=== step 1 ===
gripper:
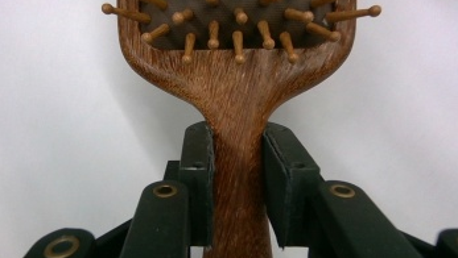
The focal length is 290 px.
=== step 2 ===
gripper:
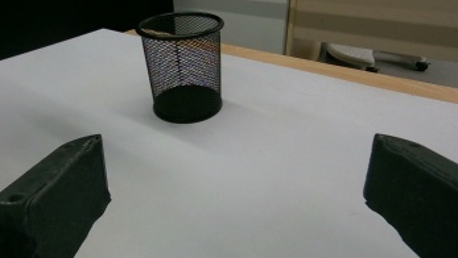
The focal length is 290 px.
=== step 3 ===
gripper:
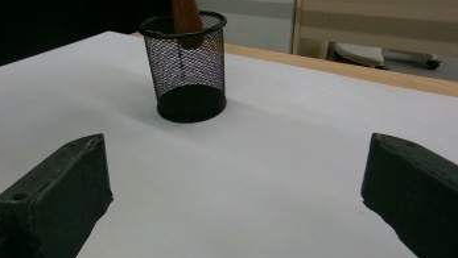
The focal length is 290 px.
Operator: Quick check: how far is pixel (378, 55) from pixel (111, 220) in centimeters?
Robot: 194.4
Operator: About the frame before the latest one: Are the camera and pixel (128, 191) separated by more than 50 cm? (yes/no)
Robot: no
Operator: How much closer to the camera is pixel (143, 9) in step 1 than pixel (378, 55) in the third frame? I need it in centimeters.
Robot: 170.9
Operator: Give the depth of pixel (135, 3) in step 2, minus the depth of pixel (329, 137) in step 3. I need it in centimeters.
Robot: 98.1
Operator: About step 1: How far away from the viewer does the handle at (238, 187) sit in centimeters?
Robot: 8.5
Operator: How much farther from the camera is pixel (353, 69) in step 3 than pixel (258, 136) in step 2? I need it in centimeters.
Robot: 15.6
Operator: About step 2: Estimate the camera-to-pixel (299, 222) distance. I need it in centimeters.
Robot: 20.7
